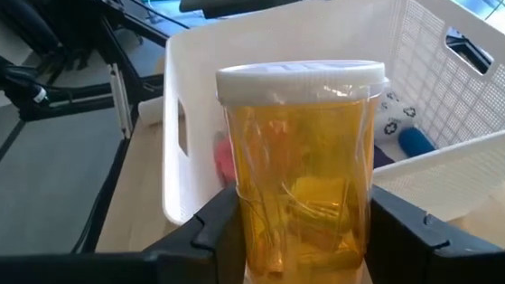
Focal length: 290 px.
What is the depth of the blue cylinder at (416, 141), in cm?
43.5
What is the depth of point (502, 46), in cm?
30.8
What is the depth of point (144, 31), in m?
0.547
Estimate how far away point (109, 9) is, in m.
0.514
